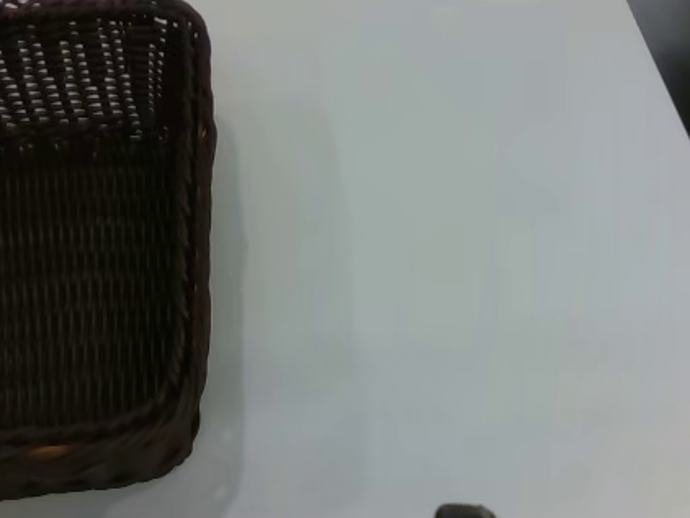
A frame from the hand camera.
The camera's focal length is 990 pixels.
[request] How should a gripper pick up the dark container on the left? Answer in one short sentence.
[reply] Grip it by its raised rim and lift it slowly, keeping it level.
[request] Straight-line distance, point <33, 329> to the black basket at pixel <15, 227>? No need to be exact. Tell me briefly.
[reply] Around 76 mm, point to point.
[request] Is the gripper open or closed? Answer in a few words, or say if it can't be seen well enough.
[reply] Can't tell from this view
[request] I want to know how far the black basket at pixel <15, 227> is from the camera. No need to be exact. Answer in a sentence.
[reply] I'd say 605 mm.
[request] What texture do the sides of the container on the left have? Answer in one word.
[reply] Woven
